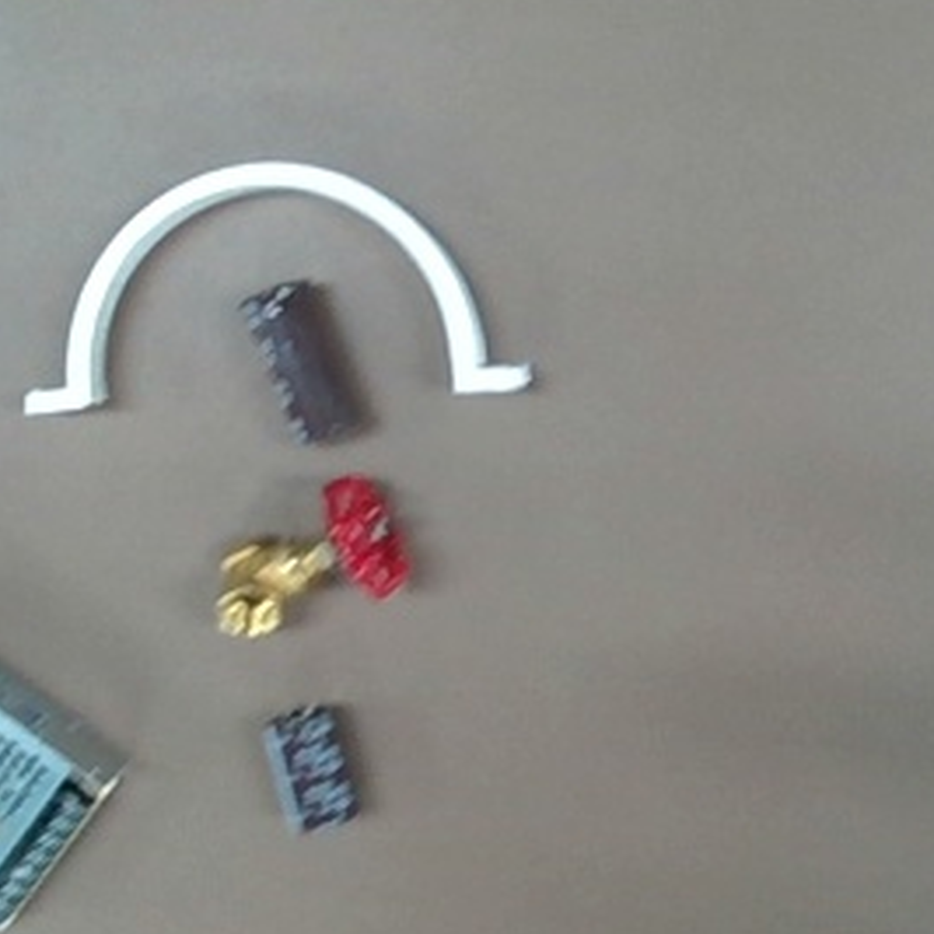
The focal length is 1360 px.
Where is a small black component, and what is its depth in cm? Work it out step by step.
Location: (292, 316)
Opposite edges: (276, 289), (338, 437)
Apparent size = sqrt((338 - 276)**2 + (437 - 289)**2) = 160 px
Real size ~ 6.2 cm
Distance = focal length * real size / apparent size = 1360 * 6.2 / 160 = 52.7 cm
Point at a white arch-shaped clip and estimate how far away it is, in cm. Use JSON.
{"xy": [477, 376], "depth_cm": 53.5}
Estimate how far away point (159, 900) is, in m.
0.593
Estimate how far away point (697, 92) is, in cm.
54.0
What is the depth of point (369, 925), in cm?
59.3
